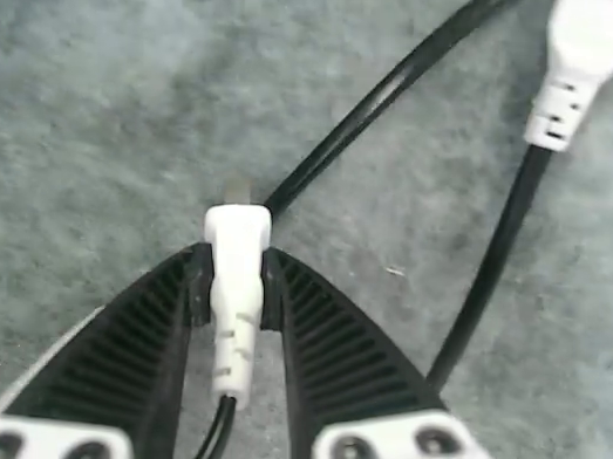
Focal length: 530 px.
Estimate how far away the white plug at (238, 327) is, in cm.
12.0
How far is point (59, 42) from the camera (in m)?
0.12
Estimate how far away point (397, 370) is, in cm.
8.9
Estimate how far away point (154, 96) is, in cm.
12.4
